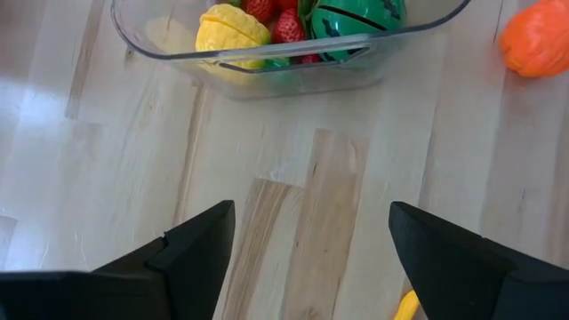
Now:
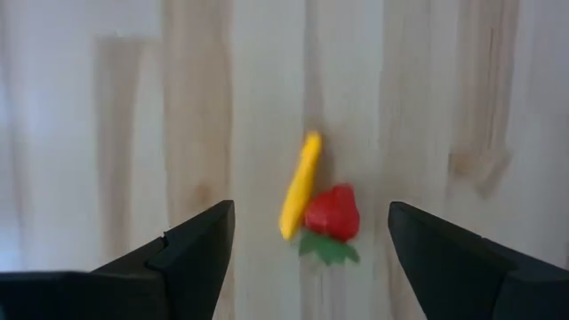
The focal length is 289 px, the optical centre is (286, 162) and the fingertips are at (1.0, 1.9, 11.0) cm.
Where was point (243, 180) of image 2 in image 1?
[350, 306]
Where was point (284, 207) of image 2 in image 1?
out of view
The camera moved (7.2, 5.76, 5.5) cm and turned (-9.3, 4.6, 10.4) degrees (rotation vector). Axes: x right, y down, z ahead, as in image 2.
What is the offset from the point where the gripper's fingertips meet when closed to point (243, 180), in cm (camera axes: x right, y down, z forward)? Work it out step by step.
Match in image 1: (350, 306)
Lens distortion: small
Without the rotation = (350, 306) rotated by (9.3, -4.6, -10.4) degrees = (342, 239)
Disparity in x = 342 - 243 = 99 px
Pixels from centre = 342 - 286 = 56 px
Depth = (focal length * move right - pixels from centre * move ahead) / disparity = (289 * 7.2 - 56 * 5.5) / 99 = (2080.8 - 308) / 99 = 1772.8 / 99 = 17.9 cm
Right of the camera = (x - centre x) * depth / focal length = (243 - 286) * 17.9 / 289 = -2.7 cm
Down from the camera = (y - centre y) * depth / focal length = (180 - 162) * 17.9 / 289 = 1.1 cm
From the fingertips = (right, down, depth) - fingertips = (-2.7, 1.1, 17.9) - (1.0, 1.9, 11.0) = (-3.7, -0.8, 6.9) cm
Is that point where the fingertips would close? no
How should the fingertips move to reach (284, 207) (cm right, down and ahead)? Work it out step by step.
Match in image 1: out of view, so can't triangulate
Depth by eye: about 17.8 cm
Right of the camera = (x - centre x) * depth / focal length = (284 - 286) * 17.8 / 289 = -0.1 cm
Down from the camera = (y - centre y) * depth / focal length = (207 - 162) * 17.8 / 289 = 2.8 cm
From the fingertips = (right, down, depth) - fingertips = (-0.1, 2.8, 17.8) - (1.0, 1.9, 11.0) = (-1.1, 0.9, 6.8) cm
Is that point where the fingertips would close? no
